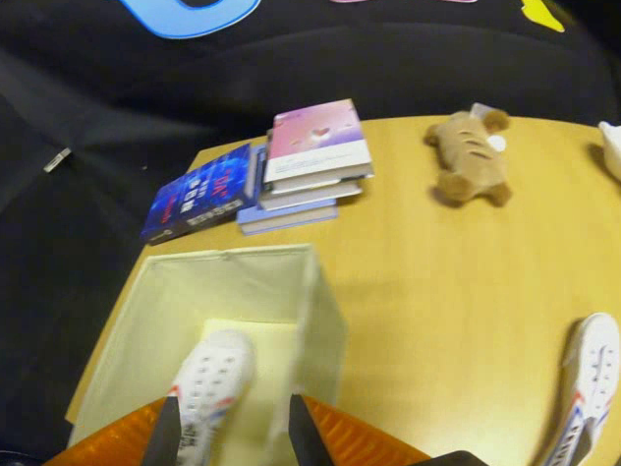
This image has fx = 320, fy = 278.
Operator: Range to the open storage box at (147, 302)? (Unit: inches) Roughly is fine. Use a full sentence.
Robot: The distance between the lens and the open storage box at (147, 302) is 12 inches.
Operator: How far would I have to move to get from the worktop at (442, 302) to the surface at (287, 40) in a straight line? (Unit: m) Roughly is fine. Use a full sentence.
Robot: As the crow flies, the worktop at (442, 302) to the surface at (287, 40) is 0.63 meters.
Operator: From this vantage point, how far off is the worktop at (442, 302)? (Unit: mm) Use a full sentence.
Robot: Relative to the camera, the worktop at (442, 302) sits at a depth of 366 millimeters.
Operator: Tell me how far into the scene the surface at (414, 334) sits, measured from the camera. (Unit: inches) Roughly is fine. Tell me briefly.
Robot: The surface at (414, 334) sits 14 inches from the camera.
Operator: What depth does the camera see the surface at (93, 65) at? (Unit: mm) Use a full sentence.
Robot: From the lens, the surface at (93, 65) is about 588 millimeters away.
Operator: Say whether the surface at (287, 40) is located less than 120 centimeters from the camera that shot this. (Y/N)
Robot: Y.
